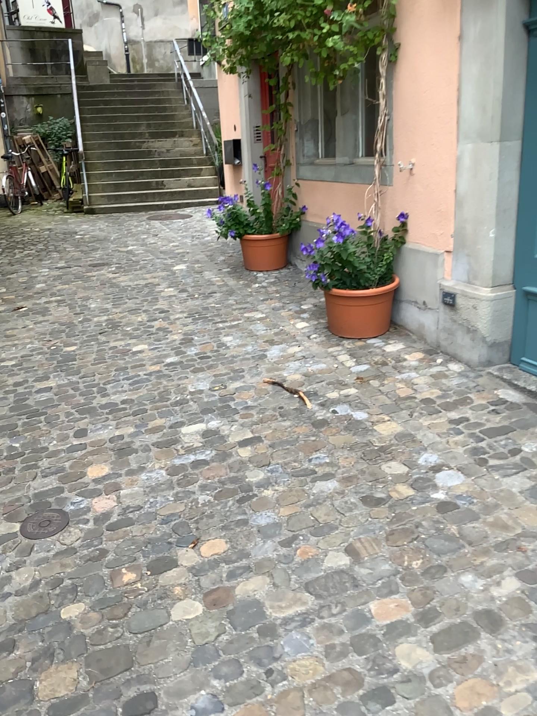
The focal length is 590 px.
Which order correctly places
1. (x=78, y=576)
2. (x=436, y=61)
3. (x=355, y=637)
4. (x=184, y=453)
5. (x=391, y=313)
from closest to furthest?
(x=355, y=637), (x=78, y=576), (x=184, y=453), (x=436, y=61), (x=391, y=313)

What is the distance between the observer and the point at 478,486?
8.09 feet

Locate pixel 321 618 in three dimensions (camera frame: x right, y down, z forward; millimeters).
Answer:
(173, 851, 1889)

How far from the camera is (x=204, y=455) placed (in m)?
2.81

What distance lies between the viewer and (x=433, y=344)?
12.5 feet

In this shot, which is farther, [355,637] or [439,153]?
[439,153]

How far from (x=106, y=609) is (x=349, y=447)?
4.30 ft

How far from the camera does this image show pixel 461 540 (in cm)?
217

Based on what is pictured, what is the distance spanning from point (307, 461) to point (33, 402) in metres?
1.68

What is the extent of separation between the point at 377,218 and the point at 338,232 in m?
0.36

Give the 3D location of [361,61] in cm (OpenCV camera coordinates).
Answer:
(61, -189, 389)

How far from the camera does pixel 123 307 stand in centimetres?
485

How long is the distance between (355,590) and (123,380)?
2100 mm

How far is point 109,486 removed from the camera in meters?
2.60

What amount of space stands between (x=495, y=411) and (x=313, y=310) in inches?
73.6

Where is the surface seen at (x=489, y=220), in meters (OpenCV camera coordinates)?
(1.23, -0.72, 3.30)

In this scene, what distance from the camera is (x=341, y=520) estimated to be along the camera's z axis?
232 centimetres

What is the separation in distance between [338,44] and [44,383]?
2858 millimetres

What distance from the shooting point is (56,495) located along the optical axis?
2572 mm

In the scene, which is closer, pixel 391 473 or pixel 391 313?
pixel 391 473

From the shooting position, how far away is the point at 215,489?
2557 millimetres

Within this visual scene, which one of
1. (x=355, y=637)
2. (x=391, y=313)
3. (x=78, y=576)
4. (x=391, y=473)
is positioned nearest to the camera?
(x=355, y=637)

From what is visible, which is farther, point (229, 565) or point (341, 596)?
point (229, 565)
